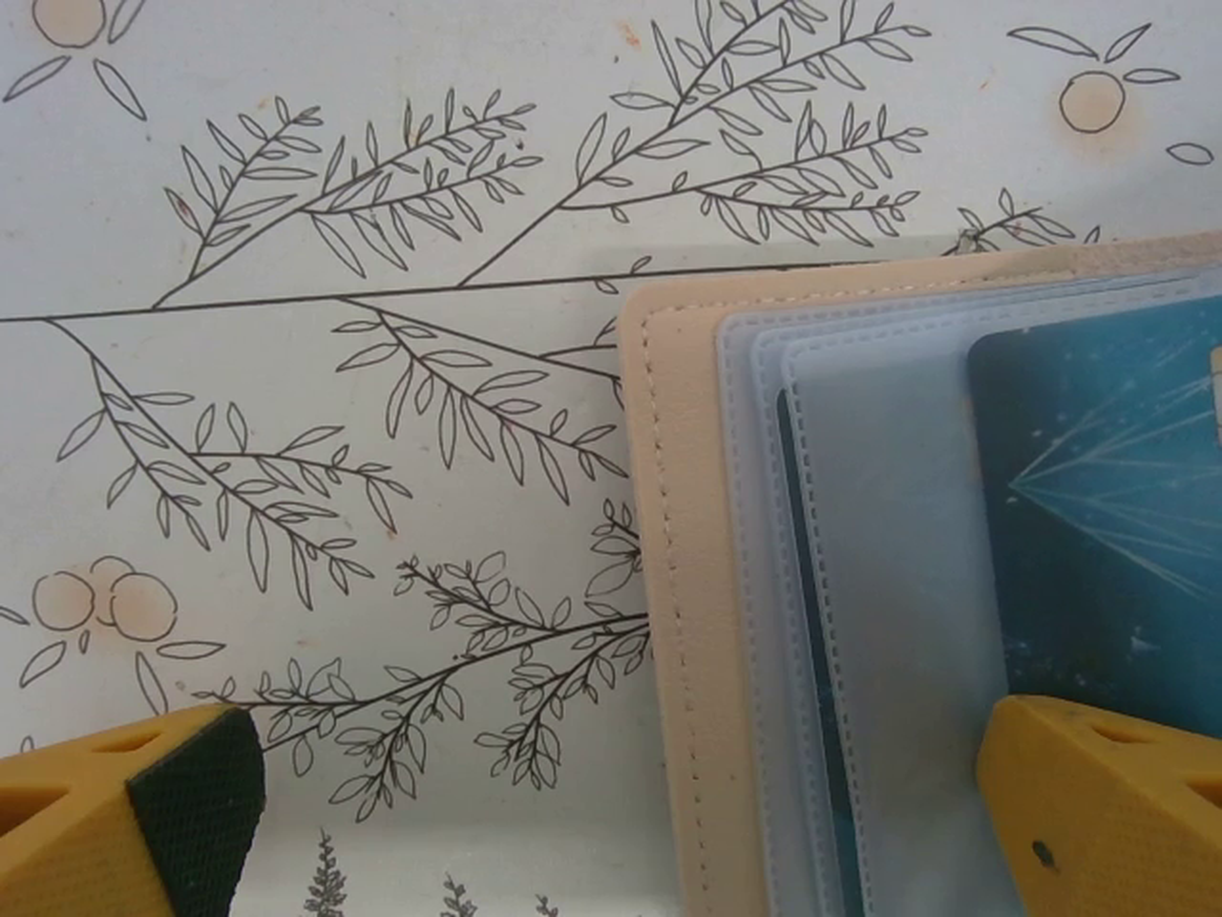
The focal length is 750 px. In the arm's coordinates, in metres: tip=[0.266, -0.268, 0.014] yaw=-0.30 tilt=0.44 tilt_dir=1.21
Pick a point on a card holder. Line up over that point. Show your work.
Card holder: at (678, 575)
Where the gripper would land: (616, 719)
Offset right in the image ≈ 0.008 m
Offset up in the image ≈ 0.019 m
Image right, in the arm's axes = (cos(yaw), sin(yaw)) = (cos(-0.30), sin(-0.30)) = (0.955, -0.296)
Image up, in the arm's axes = (-sin(yaw), cos(yaw)) = (0.296, 0.955)
Move = offset right × image right + offset up × image up = 0.008 × (0.955, -0.296) + 0.019 × (0.296, 0.955) = (0.013, 0.016) m
Goal = tip + move = (0.266, -0.268) + (0.013, 0.016) = (0.279, -0.252) m
Length of the move = √(0.013² + 0.016²) = 0.021 m
Lined up to begin with (within 0.02 m)? 0.021 ≥ 0.02, so no
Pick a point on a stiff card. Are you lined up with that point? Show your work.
Stiff card: at (1108, 480)
Where the gripper would land: (616, 719)
Offset right in the image ≈ 0.063 m
Offset up in the image ≈ 0.031 m
Image right, in the arm's axes = (cos(yaw), sin(yaw)) = (cos(-0.30), sin(-0.30)) = (0.955, -0.296)
Image up, in the arm's axes = (-sin(yaw), cos(yaw)) = (0.296, 0.955)
Move = offset right × image right + offset up × image up = 0.063 × (0.955, -0.296) + 0.031 × (0.296, 0.955) = (0.069, 0.011) m
Goal = tip + move = (0.266, -0.268) + (0.069, 0.011) = (0.335, -0.257) m
Length of the move = √(0.069² + 0.011²) = 0.070 m
Lined up (within 0.02 m)? 0.070 ≥ 0.02, so no
